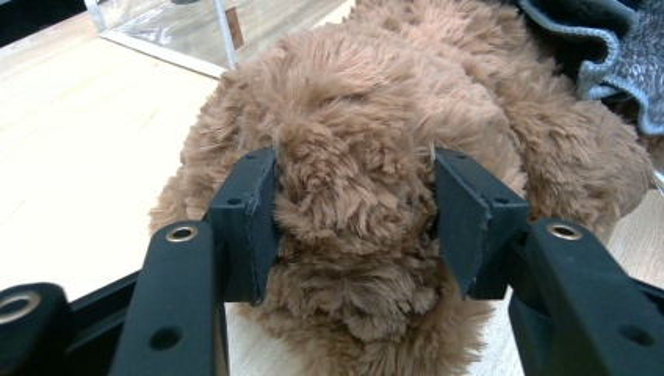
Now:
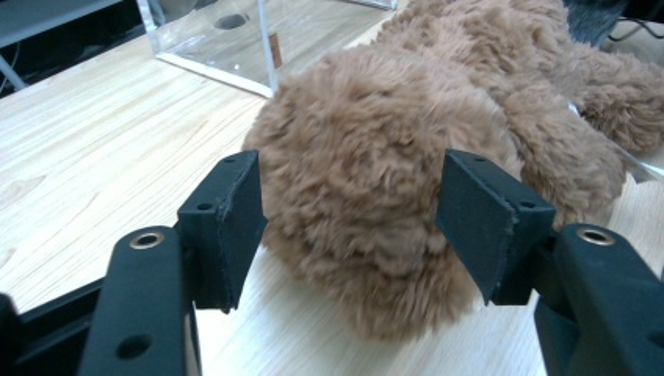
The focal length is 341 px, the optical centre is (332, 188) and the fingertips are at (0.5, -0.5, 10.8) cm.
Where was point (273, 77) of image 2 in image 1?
[233, 59]
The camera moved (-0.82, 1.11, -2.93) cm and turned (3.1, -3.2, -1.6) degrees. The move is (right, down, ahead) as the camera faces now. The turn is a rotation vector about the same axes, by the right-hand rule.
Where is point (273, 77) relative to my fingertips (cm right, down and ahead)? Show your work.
Same point in image 1: (233, 59)
Lens distortion: small
Without the rotation = (233, 59) rotated by (-3.1, 3.2, 1.6) degrees = (258, 79)
Disparity in x = 258 - 273 = -15 px
Pixels from centre = 258 - 332 = -74 px
Depth = (focal length × move right - pixels from centre × move ahead) / disparity = (341 × (-0.82) - (-74) × (-2.93)) / (-15) = (-279.62 - 216.82) / (-15) = -496.44 / (-15) = 33.1 cm
Right of the camera = (x - centre x) × depth / focal length = (273 - 332) × 33.1 / 341 = -5.7 cm
Down from the camera = (y - centre y) × depth / focal length = (77 - 188) × 33.1 / 341 = -10.8 cm
From the fingertips = (right, down, depth) - fingertips = (-5.7, -10.8, 33.1) - (0.5, -0.5, 10.8) = (-6.2, -10.3, 22.3) cm
Between the fingers? no
